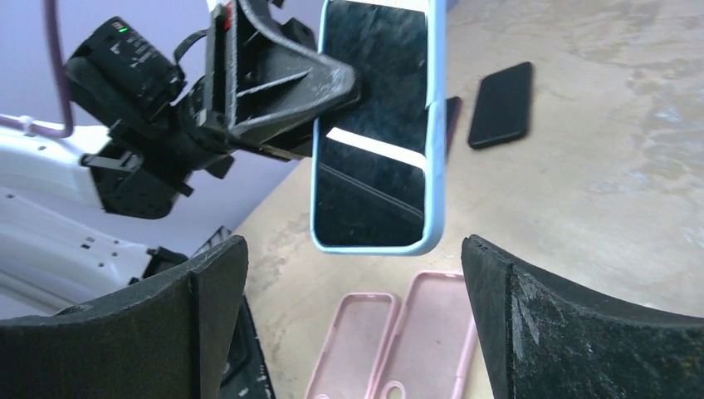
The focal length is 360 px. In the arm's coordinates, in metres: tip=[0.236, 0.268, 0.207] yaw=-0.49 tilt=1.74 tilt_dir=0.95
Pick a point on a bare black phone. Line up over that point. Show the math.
Bare black phone: pixel (500, 105)
Going straight down, the gripper lands at: (372, 258)
Error right in the image ~ 0.096 m
Error up in the image ~ 0.326 m
Image right, in the arm's axes = (cos(yaw), sin(yaw)) = (cos(-0.49), sin(-0.49)) = (0.882, -0.471)
Image up, in the arm's axes = (-sin(yaw), cos(yaw)) = (0.471, 0.882)
Move = error right * image right + error up * image up = 0.096 * (0.882, -0.471) + 0.326 * (0.471, 0.882) = (0.238, 0.242) m
Target = tip + move = (0.236, 0.268) + (0.238, 0.242) = (0.474, 0.510) m
Length of the move = sqrt(0.238**2 + 0.242**2) = 0.339 m
Lined up before moving (within 0.02 m)? 0.339 >= 0.02, so no
